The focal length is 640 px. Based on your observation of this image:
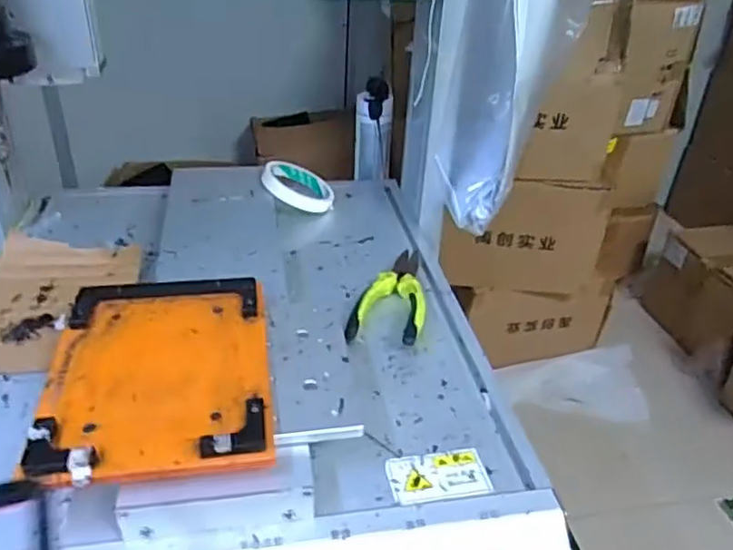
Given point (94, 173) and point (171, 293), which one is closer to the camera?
point (171, 293)

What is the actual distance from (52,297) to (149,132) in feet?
5.821

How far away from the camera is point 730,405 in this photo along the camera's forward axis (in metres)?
1.776

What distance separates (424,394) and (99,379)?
0.248m

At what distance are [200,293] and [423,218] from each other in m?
0.314

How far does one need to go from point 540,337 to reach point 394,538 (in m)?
1.489

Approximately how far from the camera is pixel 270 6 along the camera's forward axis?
205.3 cm

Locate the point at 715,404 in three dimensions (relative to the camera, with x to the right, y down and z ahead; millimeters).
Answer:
(974, 361, 1786)

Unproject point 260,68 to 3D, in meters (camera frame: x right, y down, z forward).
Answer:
(-0.361, -0.705, 2.166)

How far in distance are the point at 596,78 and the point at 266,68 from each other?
1163 millimetres

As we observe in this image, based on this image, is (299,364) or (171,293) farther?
(171,293)

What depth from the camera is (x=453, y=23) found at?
0.626 metres

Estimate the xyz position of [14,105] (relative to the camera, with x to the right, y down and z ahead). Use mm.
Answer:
(-1097, -526, 1965)

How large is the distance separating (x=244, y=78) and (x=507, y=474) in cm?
198.0

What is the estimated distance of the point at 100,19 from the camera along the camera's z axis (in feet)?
6.315

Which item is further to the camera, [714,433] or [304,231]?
[714,433]

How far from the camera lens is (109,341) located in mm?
480

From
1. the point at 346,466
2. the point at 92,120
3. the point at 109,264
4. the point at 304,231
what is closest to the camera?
the point at 346,466

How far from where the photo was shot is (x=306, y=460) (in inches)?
16.68

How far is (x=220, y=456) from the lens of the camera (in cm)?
39.2

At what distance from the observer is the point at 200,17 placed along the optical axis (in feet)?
6.658

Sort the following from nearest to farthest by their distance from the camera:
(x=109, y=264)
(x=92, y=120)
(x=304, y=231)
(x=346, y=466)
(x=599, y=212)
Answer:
(x=346, y=466)
(x=109, y=264)
(x=304, y=231)
(x=599, y=212)
(x=92, y=120)

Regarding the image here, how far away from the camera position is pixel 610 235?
7.286 feet
